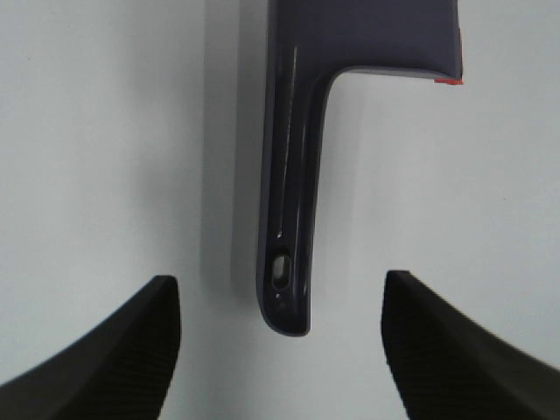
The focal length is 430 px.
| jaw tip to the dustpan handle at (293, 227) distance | 0.134 metres. |
